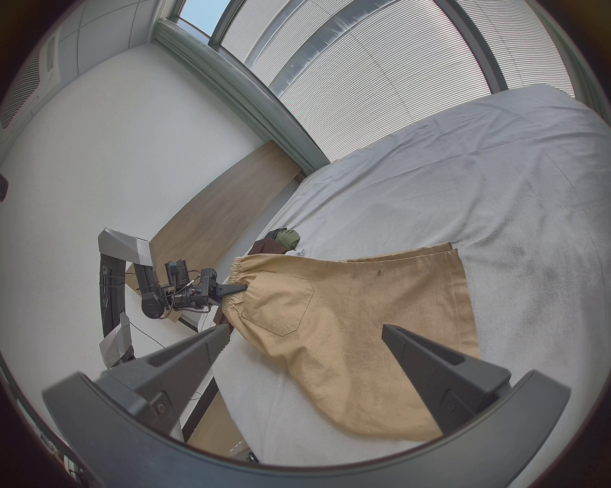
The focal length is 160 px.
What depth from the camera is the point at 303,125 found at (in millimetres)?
1214

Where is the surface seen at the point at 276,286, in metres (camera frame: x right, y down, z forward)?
(-0.061, 0.089, 0.343)

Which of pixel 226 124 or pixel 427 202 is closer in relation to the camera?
pixel 427 202

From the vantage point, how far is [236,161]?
3.774ft

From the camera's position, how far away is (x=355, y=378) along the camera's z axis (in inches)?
7.31

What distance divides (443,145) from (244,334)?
77.6 centimetres

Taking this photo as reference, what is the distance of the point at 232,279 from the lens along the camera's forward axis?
0.38 meters

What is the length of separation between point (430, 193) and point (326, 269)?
30.1cm

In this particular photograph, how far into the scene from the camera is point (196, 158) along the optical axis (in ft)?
3.13

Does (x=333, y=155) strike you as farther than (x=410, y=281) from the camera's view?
Yes

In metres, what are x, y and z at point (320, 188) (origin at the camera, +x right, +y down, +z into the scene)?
(0.090, -0.311, 0.892)

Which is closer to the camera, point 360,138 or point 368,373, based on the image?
point 368,373

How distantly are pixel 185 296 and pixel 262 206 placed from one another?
922 millimetres

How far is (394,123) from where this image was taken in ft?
2.89

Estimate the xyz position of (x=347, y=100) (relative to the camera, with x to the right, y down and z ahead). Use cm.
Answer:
(30.3, -100.5, 90.4)

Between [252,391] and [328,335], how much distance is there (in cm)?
21.7

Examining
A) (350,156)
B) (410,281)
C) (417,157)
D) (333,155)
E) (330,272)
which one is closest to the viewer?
(410,281)

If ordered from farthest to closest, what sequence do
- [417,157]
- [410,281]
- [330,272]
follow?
1. [417,157]
2. [330,272]
3. [410,281]

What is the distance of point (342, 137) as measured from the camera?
1.15 meters

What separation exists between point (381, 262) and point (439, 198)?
0.20m

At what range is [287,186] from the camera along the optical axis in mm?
1346

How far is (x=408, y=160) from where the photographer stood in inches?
18.62

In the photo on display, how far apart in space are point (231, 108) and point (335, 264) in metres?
1.66
